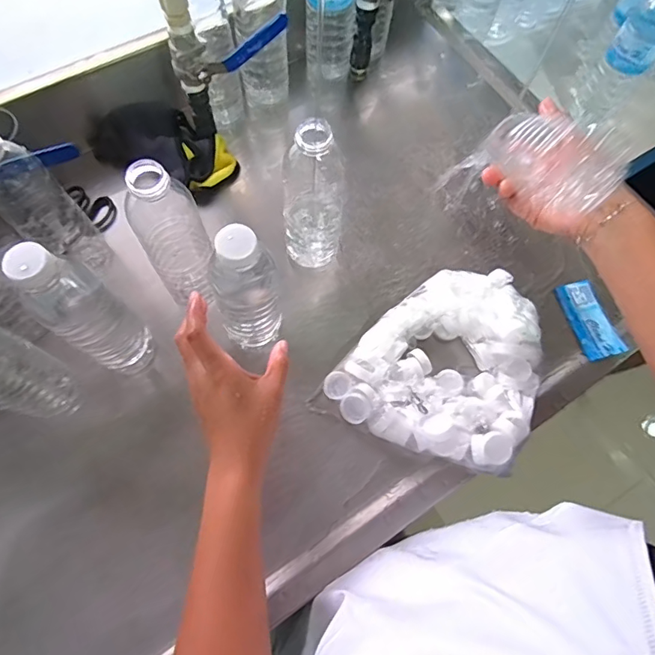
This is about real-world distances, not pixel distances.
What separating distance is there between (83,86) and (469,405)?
592 mm

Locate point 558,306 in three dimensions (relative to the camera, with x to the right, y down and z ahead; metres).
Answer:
(0.284, -0.025, 0.577)

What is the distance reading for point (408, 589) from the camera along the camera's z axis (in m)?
0.324

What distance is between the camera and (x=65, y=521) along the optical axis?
471mm

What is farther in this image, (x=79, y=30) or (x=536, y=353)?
(x=79, y=30)

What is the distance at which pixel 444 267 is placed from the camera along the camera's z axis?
58.5cm

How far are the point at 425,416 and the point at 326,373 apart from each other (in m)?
0.123

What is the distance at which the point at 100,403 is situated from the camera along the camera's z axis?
20.05 inches

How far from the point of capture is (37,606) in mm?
435

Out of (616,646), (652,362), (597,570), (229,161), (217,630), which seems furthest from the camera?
(229,161)

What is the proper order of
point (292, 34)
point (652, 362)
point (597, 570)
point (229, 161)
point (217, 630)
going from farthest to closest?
point (292, 34), point (229, 161), point (652, 362), point (217, 630), point (597, 570)

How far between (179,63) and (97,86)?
14.9 centimetres

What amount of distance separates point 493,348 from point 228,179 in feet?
1.292

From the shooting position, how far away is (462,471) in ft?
1.648

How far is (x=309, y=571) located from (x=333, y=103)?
0.649 metres

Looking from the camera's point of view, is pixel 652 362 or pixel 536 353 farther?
pixel 536 353

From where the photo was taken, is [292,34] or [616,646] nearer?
[616,646]

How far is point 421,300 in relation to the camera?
544mm

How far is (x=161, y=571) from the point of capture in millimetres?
466

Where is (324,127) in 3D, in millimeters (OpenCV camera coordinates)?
(-2, -171, 403)

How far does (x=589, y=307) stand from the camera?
1.873 ft

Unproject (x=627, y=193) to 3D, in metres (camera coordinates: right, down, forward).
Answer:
(0.252, -0.112, 0.394)

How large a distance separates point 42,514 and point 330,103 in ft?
2.169
